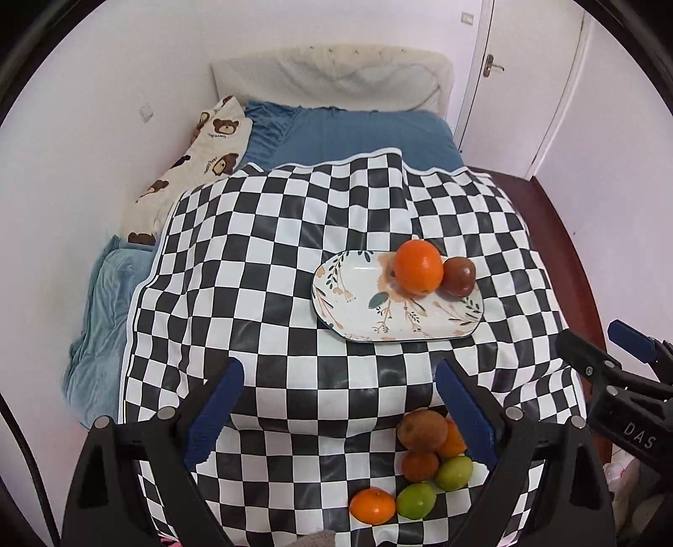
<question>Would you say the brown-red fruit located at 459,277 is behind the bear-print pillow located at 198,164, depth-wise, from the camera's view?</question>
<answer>No</answer>
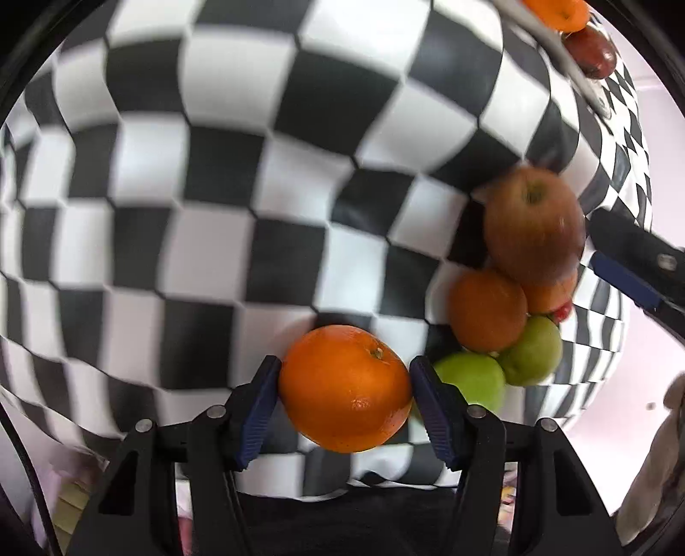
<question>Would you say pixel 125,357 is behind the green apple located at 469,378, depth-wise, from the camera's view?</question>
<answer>No</answer>
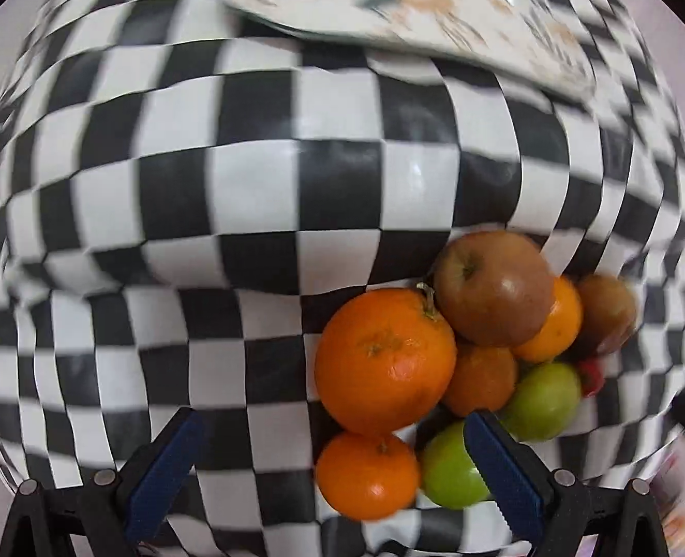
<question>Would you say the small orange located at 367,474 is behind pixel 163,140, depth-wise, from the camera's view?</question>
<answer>Yes</answer>
